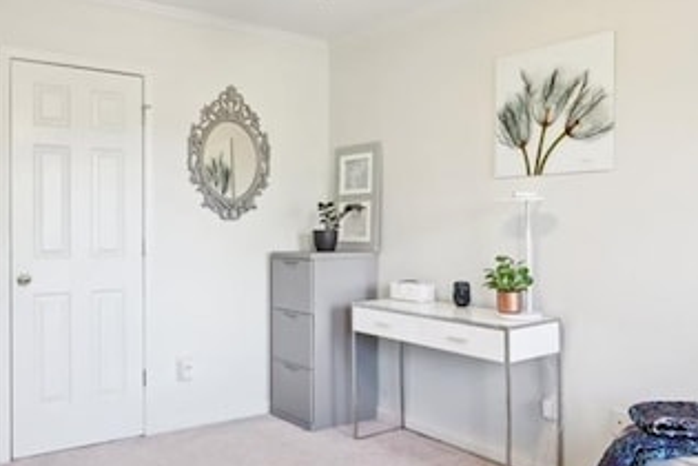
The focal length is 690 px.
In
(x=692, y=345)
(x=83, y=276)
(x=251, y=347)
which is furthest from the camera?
(x=251, y=347)

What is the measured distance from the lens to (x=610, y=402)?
302 cm

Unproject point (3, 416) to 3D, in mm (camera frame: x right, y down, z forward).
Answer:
(-1662, 878, 3126)

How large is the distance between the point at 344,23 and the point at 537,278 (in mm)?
1841

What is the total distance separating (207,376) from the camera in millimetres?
3861

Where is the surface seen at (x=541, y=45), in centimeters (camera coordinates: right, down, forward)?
(85, -85, 323)

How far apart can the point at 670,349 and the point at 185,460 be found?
7.12 feet

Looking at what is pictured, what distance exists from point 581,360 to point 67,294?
2435 millimetres

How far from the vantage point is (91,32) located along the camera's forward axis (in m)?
3.40

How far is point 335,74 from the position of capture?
4363 mm

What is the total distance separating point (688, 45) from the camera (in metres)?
2.74

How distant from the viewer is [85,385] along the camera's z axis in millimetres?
3405

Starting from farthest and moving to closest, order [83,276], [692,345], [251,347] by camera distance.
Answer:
[251,347]
[83,276]
[692,345]

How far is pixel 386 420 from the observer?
4.01 m

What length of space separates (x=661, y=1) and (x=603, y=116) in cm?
48

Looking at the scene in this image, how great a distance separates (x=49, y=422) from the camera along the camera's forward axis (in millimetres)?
3284

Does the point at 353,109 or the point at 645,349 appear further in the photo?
the point at 353,109

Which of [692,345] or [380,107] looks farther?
[380,107]

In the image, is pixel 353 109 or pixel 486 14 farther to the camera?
pixel 353 109

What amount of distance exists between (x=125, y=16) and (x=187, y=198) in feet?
3.38

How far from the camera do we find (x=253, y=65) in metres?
4.04

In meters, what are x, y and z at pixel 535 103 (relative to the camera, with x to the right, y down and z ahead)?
(0.83, -0.59, 3.24)

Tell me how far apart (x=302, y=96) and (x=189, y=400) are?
1.96 meters
